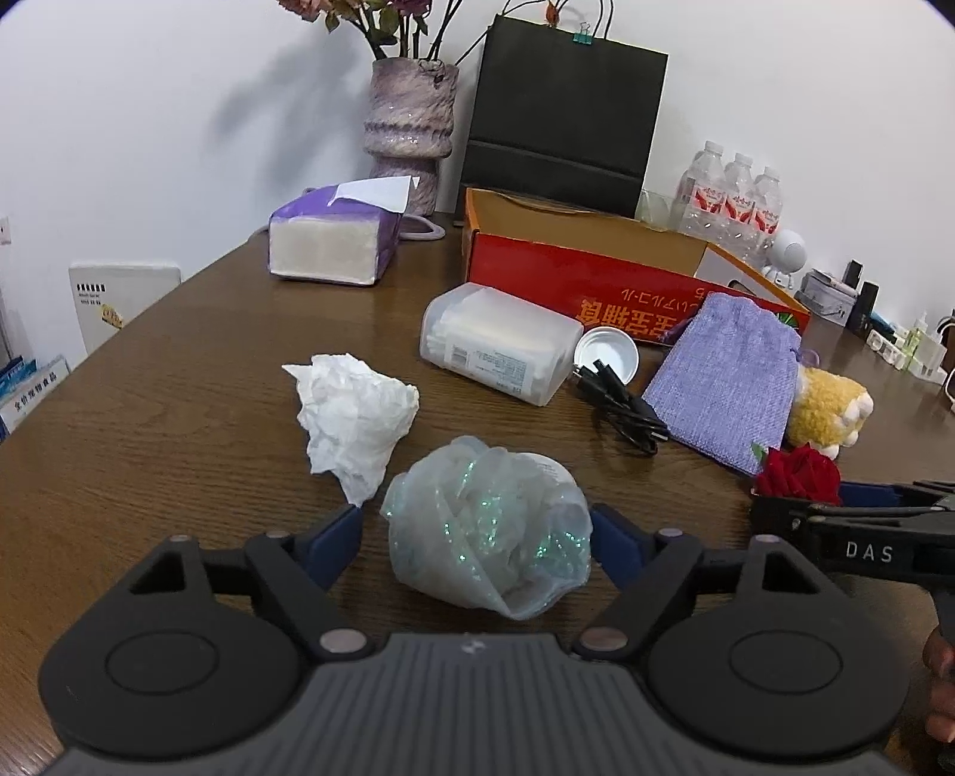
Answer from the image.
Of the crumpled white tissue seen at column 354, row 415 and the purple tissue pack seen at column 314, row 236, the crumpled white tissue is less tall.
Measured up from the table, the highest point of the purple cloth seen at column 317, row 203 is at 7.6 centimeters.
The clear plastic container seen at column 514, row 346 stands 4.5 centimeters high.
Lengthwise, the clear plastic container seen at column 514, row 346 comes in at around 9.3 centimeters.
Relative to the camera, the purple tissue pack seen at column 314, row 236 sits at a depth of 34.3 centimeters.
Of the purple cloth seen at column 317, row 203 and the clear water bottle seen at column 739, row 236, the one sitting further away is the clear water bottle.
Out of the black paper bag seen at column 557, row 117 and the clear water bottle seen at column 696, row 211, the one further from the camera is the clear water bottle.
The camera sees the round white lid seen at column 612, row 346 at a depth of 27.4 centimeters.
